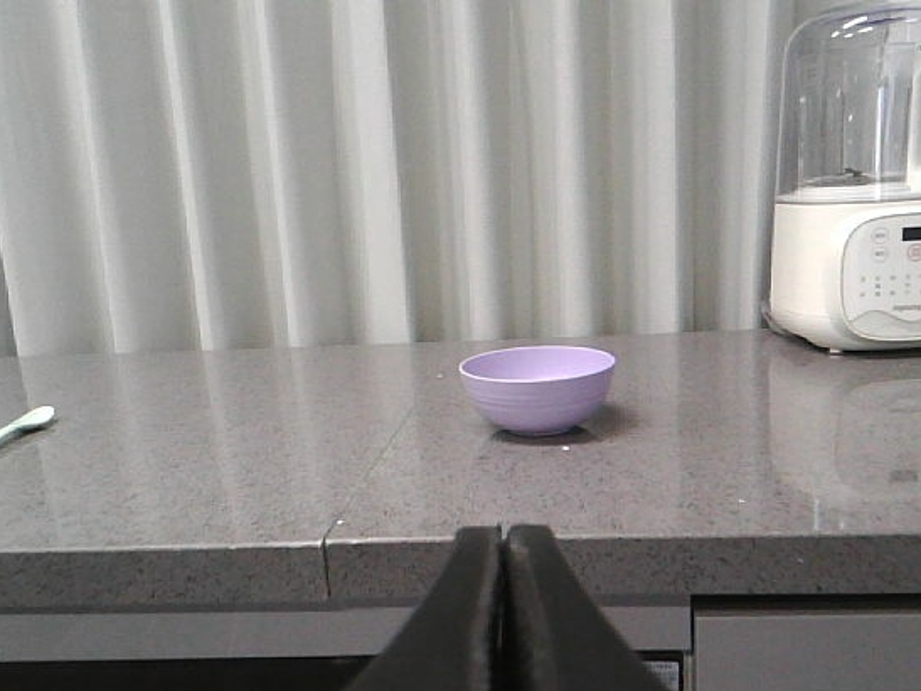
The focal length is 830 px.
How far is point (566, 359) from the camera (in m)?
0.76
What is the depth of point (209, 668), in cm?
55.9
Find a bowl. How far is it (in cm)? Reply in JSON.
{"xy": [531, 388], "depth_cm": 65.0}
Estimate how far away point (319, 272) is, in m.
1.15
